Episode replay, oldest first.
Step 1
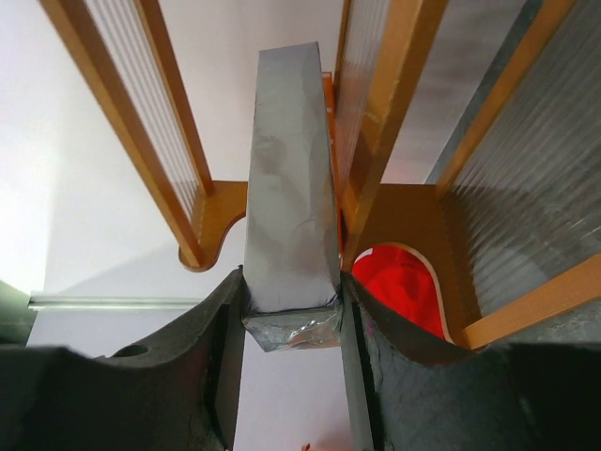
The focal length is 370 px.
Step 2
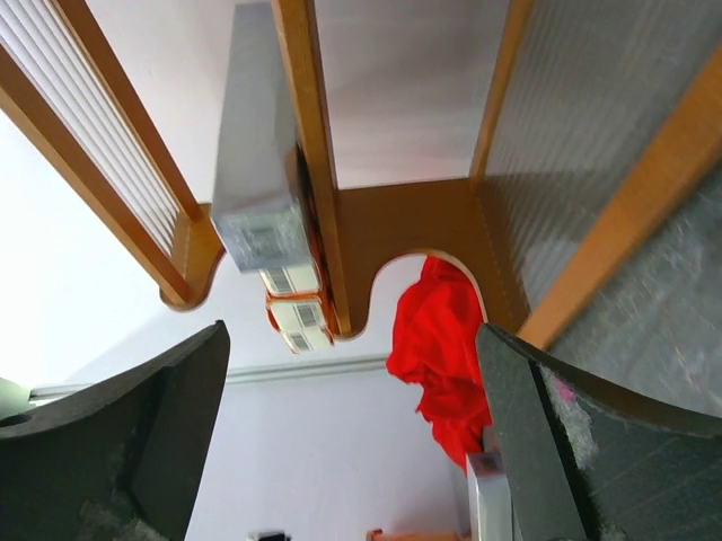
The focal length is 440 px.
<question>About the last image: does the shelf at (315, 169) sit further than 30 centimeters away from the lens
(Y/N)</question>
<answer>N.</answer>
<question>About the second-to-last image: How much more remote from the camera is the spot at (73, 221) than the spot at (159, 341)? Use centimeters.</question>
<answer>57.6 centimeters.</answer>
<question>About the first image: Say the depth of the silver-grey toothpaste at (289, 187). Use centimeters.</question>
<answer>15.3 centimeters.</answer>
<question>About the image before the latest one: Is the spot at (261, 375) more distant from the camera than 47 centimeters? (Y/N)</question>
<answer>Y.</answer>
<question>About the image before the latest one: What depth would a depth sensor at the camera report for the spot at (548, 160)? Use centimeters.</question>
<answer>26.9 centimeters.</answer>
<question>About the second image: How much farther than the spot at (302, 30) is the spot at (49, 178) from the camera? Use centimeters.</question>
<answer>32.7 centimeters.</answer>
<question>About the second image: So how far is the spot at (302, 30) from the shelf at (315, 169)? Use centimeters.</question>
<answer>6.1 centimeters.</answer>
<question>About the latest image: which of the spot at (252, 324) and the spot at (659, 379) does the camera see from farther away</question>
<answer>The spot at (252, 324).</answer>
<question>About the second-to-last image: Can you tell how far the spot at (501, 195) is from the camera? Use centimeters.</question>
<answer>32.8 centimeters.</answer>
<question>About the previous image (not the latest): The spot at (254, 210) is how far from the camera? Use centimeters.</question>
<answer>14.9 centimeters.</answer>
